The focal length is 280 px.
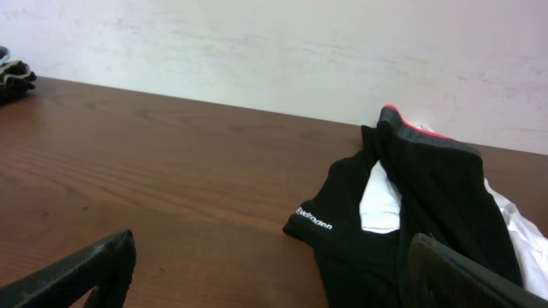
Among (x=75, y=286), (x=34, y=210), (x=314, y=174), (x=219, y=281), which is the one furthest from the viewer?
(x=314, y=174)

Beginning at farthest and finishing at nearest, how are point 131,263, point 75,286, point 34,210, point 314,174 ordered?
point 314,174 > point 34,210 > point 131,263 > point 75,286

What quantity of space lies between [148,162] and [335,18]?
412mm

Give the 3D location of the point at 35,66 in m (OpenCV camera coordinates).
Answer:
(-0.564, -0.207, 0.658)

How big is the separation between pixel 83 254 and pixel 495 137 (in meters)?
0.724

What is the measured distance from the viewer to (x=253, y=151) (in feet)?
1.545

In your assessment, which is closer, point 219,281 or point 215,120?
point 219,281

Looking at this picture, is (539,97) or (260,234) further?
(539,97)

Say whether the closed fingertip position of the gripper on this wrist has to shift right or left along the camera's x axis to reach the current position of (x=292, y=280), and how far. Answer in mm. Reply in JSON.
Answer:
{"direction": "right", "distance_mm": 21}

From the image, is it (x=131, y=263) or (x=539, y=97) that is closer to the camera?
(x=131, y=263)

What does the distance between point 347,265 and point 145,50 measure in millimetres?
578

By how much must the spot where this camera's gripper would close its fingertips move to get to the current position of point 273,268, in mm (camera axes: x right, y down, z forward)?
(2, 82, 186)

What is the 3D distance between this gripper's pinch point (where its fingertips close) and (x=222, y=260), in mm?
208

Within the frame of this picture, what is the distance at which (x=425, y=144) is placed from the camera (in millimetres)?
474

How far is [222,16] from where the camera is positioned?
0.540 m

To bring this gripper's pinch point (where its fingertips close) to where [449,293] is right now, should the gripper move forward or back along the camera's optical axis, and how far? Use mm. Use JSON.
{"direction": "back", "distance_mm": 20}

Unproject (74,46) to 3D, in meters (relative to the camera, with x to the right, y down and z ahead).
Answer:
(-0.441, -0.239, 0.618)

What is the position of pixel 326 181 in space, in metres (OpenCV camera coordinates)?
(0.079, 0.042, 0.400)

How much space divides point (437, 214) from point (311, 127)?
312mm

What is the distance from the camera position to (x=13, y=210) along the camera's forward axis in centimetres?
30.9

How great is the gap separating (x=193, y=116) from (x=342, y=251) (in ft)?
1.316

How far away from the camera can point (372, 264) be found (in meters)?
0.270

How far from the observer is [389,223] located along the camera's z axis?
1.052 feet

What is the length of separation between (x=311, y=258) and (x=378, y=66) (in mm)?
410

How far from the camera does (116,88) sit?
65.2 centimetres

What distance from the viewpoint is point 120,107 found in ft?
1.860

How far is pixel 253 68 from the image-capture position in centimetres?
58.1
